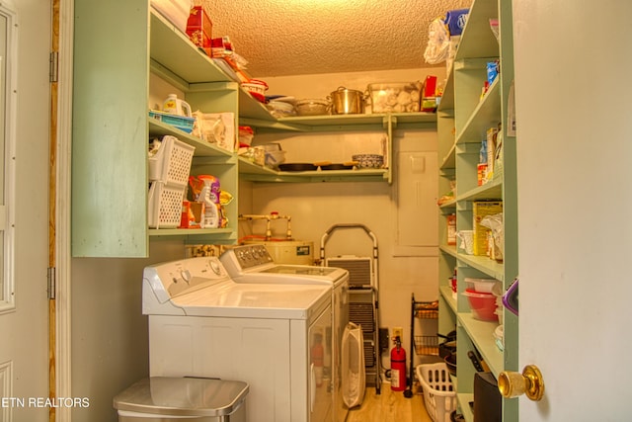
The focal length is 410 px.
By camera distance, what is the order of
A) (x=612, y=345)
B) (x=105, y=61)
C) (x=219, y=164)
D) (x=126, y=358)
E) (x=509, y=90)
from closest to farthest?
1. (x=612, y=345)
2. (x=509, y=90)
3. (x=105, y=61)
4. (x=126, y=358)
5. (x=219, y=164)

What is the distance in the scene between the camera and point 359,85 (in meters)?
3.42

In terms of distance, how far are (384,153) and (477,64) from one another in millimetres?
1289

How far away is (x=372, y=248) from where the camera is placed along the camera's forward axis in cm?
338

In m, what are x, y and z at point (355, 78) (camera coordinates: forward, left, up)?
(3.42, -0.33, 1.09)

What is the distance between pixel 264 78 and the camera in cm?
354

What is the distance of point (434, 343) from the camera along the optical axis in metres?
3.27

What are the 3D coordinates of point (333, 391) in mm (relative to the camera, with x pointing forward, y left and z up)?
(2039, -85, -890)

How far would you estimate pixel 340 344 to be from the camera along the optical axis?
89.0 inches

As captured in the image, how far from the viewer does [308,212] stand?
3.47 m

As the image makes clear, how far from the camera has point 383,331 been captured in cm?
333

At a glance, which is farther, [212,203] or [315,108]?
[315,108]

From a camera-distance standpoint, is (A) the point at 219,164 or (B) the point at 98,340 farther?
(A) the point at 219,164

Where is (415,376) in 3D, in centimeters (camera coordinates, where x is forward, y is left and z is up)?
(316, -76, -126)

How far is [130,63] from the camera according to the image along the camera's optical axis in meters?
1.43

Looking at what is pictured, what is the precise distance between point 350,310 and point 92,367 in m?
1.94

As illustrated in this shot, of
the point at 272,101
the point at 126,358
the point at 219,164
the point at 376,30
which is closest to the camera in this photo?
the point at 126,358

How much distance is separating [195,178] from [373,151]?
176 centimetres

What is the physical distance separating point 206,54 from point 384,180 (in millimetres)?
1840

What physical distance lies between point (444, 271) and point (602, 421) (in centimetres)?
249

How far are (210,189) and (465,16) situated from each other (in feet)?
4.77

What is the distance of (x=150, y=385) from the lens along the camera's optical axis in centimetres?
147

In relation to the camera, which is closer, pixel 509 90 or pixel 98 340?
pixel 509 90
